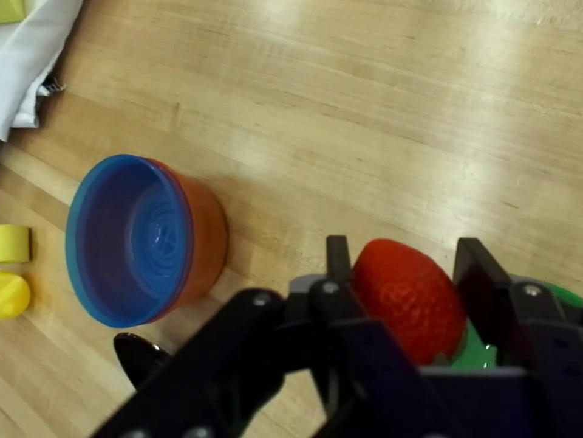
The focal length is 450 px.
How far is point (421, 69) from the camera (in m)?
0.273
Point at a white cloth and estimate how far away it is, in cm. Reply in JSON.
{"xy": [10, 67], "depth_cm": 42.2}
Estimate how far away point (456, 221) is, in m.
0.259
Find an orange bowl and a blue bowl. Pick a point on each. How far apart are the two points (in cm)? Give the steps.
Orange bowl: pixel (209, 234), depth ≈ 30.9 cm
Blue bowl: pixel (76, 243), depth ≈ 33.5 cm
Difference across the image ≈ 10.7 cm
Depth difference = 33.5 − 30.9 = 2.6 cm
Straight-line distance = √(difference across the image² + depth difference²) = √(10.7² + 2.6²) = 11.0 cm
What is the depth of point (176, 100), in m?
0.372
